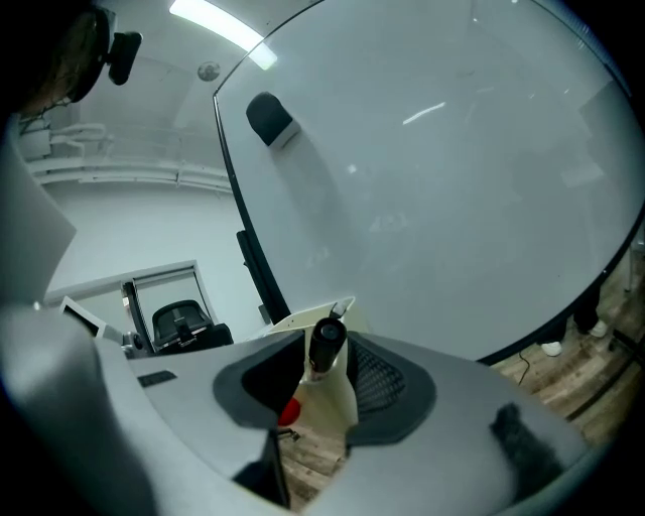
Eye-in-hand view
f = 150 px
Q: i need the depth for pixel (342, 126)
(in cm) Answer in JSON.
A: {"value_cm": 15.2}
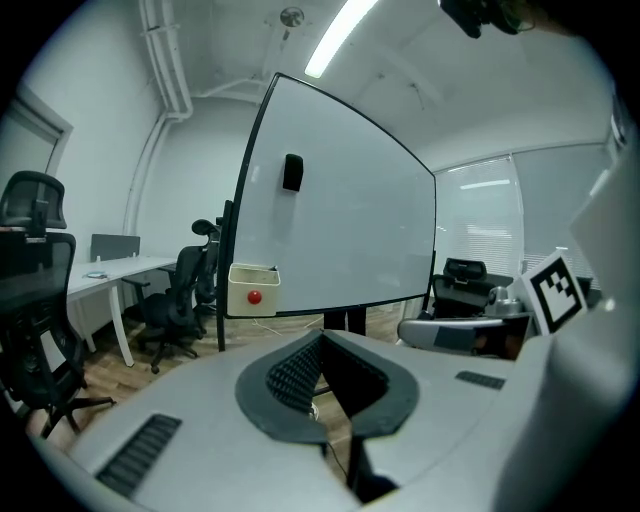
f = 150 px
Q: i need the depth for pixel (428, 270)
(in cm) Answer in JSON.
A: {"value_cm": 91.1}
